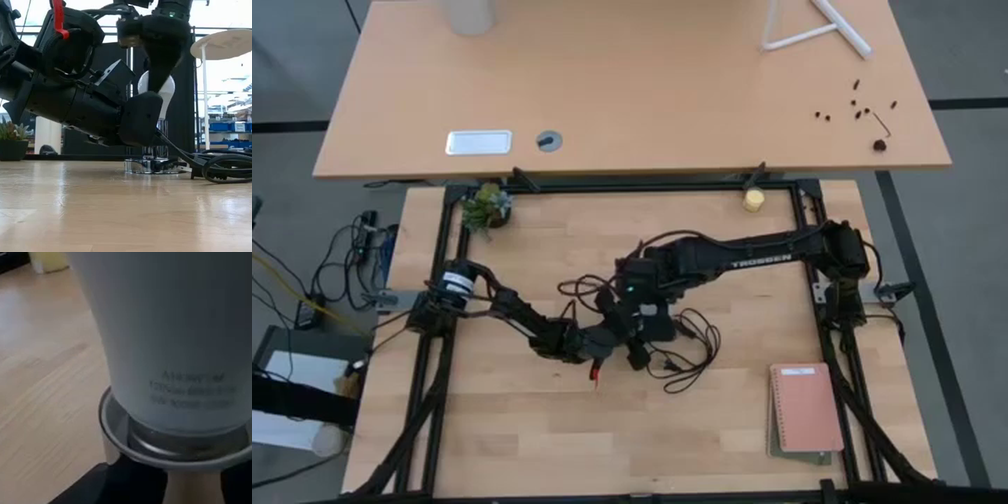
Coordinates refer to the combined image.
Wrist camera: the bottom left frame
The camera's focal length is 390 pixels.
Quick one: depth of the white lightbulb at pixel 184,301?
around 0.054 m
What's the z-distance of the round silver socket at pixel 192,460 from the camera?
around 0.076 m
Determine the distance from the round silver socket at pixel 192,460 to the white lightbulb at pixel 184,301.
around 0.035 m
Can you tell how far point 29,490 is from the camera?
around 0.175 m
